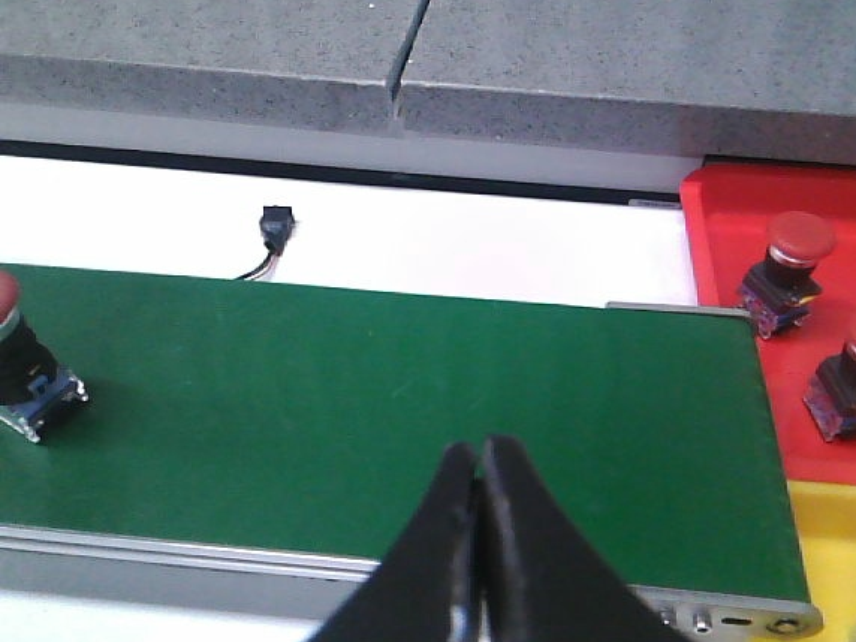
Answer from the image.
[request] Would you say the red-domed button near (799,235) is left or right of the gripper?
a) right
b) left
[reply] a
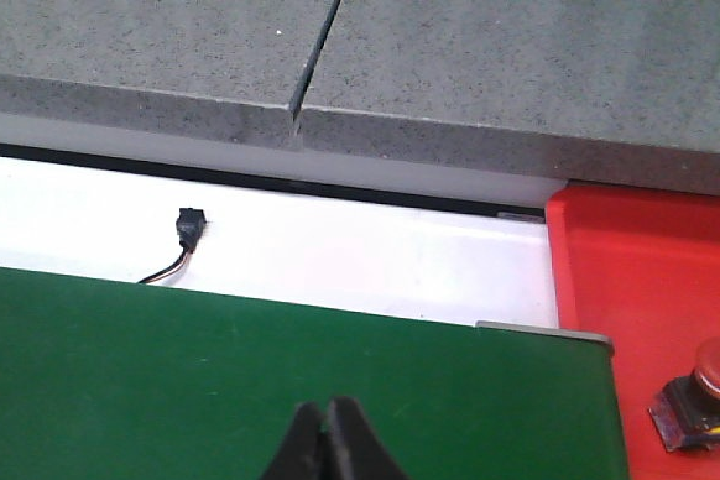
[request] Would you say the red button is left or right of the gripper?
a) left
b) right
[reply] b
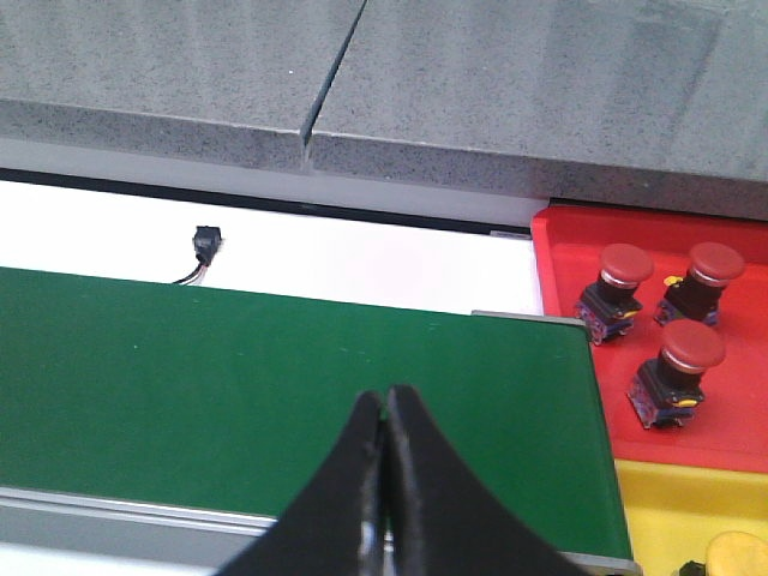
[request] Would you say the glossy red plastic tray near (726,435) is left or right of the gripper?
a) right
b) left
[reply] a
